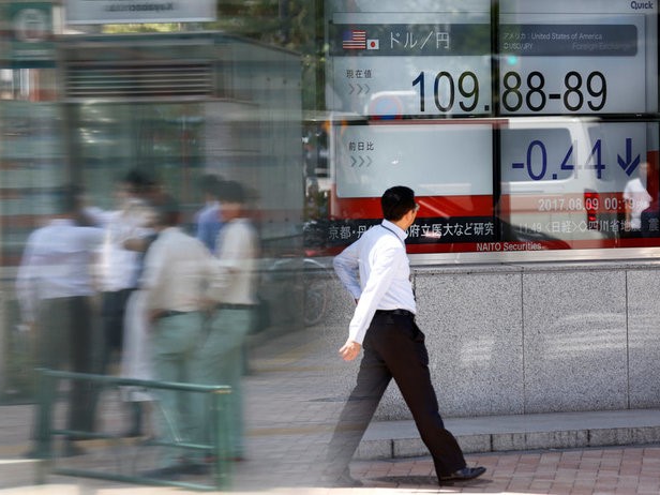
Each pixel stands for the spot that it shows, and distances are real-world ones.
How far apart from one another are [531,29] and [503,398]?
3121 mm

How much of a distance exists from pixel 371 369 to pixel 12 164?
24.2ft

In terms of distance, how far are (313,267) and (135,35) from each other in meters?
1.36

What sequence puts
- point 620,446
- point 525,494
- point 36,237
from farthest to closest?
point 620,446 > point 525,494 > point 36,237

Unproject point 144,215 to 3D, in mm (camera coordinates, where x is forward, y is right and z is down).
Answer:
(4865, -441, -75)

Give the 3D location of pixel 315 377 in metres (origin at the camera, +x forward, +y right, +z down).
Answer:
(5.52, -0.04, 0.35)

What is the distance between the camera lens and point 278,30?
524cm

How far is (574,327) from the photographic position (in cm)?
1569

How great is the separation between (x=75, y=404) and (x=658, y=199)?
12.7 metres

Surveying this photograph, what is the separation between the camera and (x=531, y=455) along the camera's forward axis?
1388 centimetres

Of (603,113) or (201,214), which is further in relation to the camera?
(603,113)

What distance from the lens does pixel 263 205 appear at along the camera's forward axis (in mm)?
5134

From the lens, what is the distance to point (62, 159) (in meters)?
4.67

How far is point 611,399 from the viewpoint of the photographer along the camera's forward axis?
15807 mm

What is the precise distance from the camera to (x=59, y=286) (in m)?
4.66

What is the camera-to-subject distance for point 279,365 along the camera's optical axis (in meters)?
5.20

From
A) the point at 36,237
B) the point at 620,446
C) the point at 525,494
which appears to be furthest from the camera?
the point at 620,446

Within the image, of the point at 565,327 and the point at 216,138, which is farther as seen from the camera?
the point at 565,327

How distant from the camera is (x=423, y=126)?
646 inches

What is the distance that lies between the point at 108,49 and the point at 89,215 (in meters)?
0.39

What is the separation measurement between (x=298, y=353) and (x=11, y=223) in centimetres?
101

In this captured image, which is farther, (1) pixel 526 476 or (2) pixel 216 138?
(1) pixel 526 476

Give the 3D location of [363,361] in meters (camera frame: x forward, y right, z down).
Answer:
(11.86, 0.20, 0.66)
